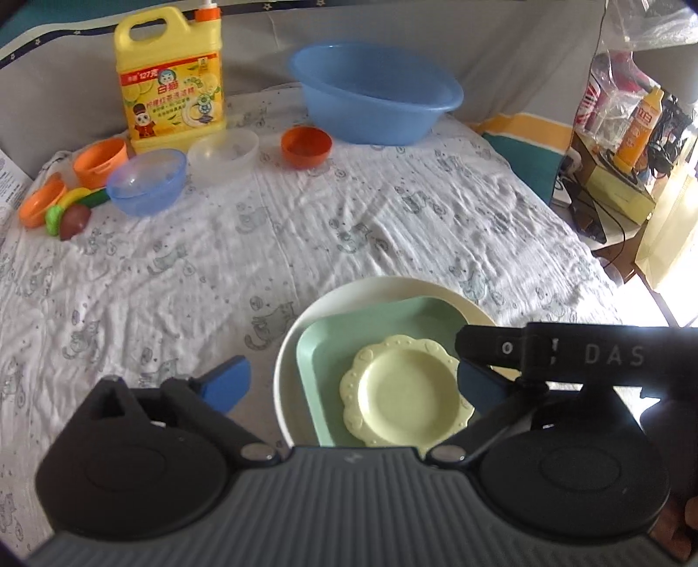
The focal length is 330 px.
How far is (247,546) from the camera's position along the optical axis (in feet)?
0.116

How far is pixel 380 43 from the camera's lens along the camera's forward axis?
48.8cm

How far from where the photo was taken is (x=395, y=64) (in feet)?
1.622

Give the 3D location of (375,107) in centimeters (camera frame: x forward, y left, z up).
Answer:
(35.9, -2.9, 21.3)

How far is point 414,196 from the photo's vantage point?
1.250 ft

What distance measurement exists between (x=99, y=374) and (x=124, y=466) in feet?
0.749

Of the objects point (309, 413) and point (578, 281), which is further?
point (578, 281)

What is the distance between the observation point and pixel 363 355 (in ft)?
0.764

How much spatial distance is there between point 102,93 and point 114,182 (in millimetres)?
286

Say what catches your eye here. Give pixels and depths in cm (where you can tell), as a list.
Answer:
- white plate [350, 296]: 26.2 cm
- green square plate [383, 322]: 25.5 cm
- orange cup [99, 162]
- detergent jug [171, 82]: 31.1 cm
- blue basin [375, 93]
- yellow scalloped plate [408, 395]: 22.2 cm

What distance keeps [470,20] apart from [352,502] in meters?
0.696

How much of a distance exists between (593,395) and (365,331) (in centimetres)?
18.6

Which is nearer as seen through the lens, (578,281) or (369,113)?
(578,281)

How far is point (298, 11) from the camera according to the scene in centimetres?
41.1

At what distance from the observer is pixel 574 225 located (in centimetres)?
48.9

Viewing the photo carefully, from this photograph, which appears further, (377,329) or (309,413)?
(377,329)

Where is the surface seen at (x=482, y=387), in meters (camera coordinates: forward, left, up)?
(0.110, -0.049, -0.040)

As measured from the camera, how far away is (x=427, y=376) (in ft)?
0.756
